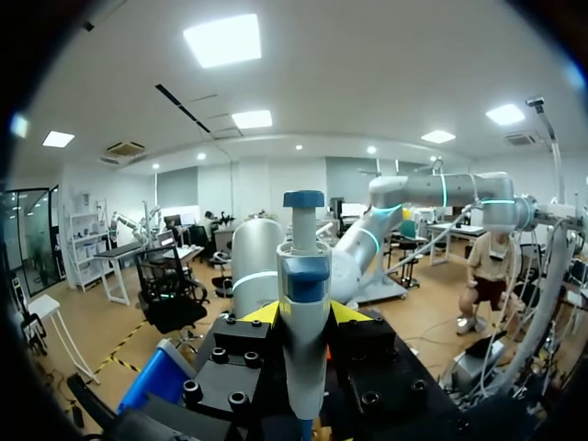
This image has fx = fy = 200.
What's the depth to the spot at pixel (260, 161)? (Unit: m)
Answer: 4.987 metres
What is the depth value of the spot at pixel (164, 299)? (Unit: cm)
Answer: 133.4 centimetres
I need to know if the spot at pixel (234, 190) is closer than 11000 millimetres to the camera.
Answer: Yes
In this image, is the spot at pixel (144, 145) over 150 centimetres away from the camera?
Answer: Yes
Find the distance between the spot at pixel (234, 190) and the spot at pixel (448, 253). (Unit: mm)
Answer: 5531 millimetres
